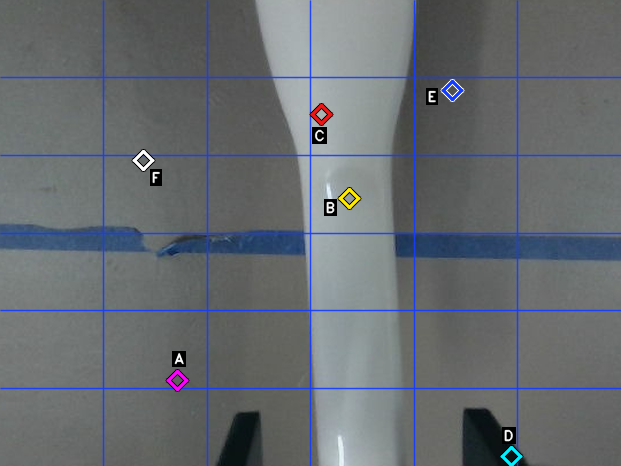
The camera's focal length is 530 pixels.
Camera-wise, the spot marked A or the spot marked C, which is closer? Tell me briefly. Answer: The spot marked C sits closer.
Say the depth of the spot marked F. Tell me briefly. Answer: Depth: 187 millimetres.
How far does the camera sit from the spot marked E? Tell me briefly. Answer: 179 millimetres or so.
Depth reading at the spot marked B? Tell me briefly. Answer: The camera is 134 millimetres from the spot marked B.
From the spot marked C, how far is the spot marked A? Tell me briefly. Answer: It comes to 142 millimetres.
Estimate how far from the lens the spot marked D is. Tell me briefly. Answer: Estimated at 123 millimetres.
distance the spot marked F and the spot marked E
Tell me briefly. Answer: Somewhere around 108 millimetres.
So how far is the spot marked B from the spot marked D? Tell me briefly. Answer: That's roughly 72 millimetres.
